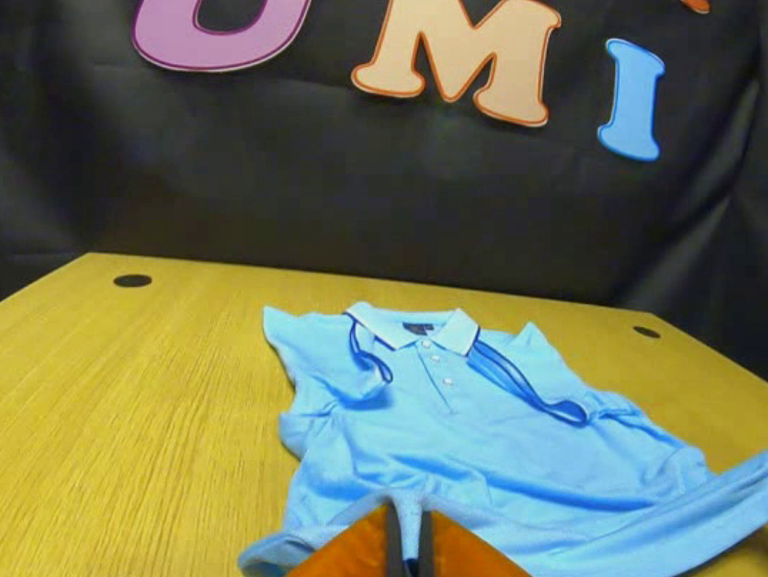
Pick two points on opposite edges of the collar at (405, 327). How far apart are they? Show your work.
Actual size ≈ 13.8 cm
Opposite edges: (361, 324), (477, 334)
Apparent size = √((477 - 361)² + (334 - 324)²) = 116 px
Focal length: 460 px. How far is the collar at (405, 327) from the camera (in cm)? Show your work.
Distance = focal length · actual size / apparent size = 460 · 13.8 / 116 = 54.7 cm
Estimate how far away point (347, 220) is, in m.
0.68
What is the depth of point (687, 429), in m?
0.39
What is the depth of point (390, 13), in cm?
54.3
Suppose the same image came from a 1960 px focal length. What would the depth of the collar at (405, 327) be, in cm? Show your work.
Distance = focal length · actual size / apparent size = 1960 · 13.8 / 116 = 233.2 cm
